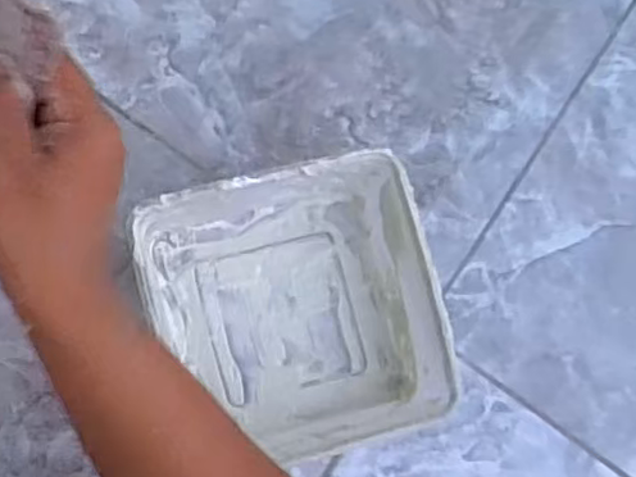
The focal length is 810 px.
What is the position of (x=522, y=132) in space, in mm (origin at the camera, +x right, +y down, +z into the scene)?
(157, -81, 664)

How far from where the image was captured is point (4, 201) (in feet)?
1.182

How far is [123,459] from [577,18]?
0.517 m

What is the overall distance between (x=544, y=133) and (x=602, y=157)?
0.052m

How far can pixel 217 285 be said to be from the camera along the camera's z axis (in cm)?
59.1

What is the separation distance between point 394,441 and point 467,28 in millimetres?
328

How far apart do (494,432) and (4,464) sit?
1.209ft

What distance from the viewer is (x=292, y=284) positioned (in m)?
0.605

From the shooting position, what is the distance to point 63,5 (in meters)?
0.600

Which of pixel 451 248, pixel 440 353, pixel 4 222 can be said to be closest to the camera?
pixel 4 222

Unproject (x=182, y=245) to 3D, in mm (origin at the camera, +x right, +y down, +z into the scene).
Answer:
(-101, 6, 588)

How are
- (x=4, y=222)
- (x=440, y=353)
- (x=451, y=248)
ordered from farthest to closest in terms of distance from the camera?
1. (x=451, y=248)
2. (x=440, y=353)
3. (x=4, y=222)

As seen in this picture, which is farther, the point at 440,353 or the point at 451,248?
the point at 451,248

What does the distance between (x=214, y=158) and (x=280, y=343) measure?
14.6cm

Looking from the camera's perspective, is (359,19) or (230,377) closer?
(230,377)

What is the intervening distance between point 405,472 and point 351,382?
8.0 centimetres

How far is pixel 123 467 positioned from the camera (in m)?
0.369

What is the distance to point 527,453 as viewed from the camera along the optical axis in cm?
63.2

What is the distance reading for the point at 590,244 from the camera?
2.197 feet

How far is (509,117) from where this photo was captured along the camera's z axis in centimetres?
66.1

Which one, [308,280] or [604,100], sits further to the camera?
[604,100]

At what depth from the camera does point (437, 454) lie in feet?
2.015

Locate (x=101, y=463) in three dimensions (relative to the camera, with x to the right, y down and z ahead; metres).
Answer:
(-0.104, 0.108, 0.369)
